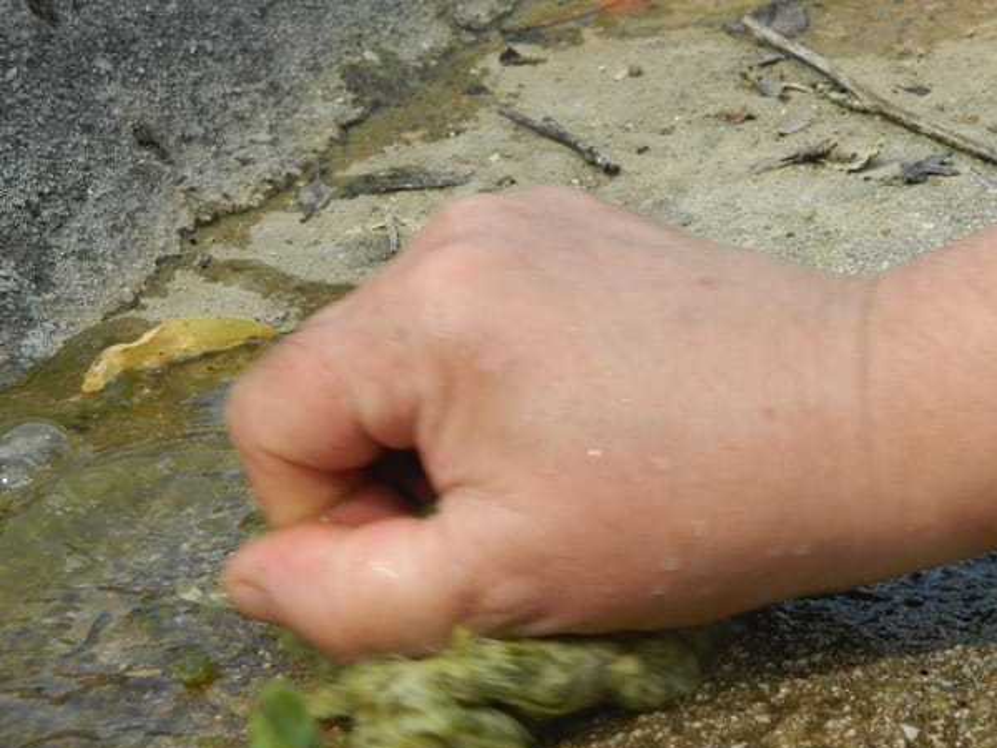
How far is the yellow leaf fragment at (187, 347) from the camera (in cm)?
76.6
